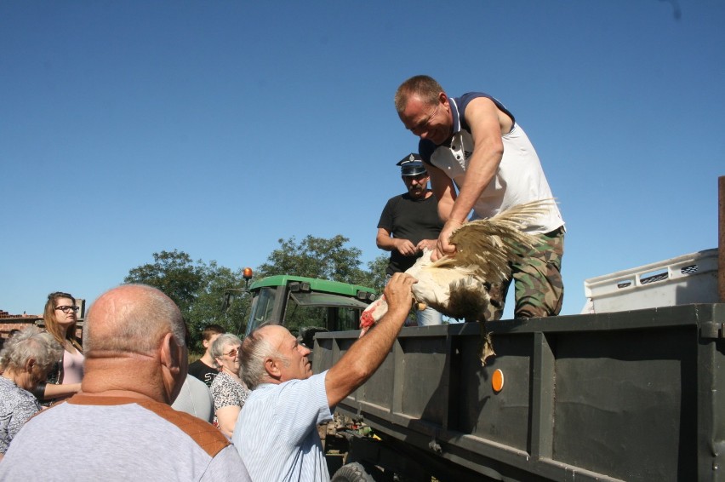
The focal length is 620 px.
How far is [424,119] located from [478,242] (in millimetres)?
745

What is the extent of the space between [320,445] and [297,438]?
28cm

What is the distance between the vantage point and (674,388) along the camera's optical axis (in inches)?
80.1

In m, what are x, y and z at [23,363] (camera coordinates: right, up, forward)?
(-2.29, -0.83, 4.20)

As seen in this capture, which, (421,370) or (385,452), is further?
(385,452)

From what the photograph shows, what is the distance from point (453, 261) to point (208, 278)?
46.8 m

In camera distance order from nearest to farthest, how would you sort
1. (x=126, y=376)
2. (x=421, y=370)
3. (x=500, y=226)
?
(x=126, y=376), (x=500, y=226), (x=421, y=370)

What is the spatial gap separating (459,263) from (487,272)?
148 mm

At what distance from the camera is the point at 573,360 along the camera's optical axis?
2.54 m

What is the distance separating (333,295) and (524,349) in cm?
667

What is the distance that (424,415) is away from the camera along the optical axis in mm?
3873

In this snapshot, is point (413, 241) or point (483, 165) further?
point (413, 241)

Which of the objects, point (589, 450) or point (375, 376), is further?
point (375, 376)

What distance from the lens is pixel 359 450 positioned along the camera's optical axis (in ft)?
17.1

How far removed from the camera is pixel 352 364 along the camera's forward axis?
8.36ft

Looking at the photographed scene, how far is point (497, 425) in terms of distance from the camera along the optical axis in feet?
9.92

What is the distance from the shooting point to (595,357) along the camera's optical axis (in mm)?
2428

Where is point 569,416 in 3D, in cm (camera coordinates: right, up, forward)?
(84, -71, 252)

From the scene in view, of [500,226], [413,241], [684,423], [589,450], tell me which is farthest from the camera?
[413,241]

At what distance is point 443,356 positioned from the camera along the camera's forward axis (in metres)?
3.68

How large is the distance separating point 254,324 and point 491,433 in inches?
278

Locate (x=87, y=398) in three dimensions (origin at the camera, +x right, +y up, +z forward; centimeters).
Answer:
(-71, -41, 161)

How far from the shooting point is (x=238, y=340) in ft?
17.8
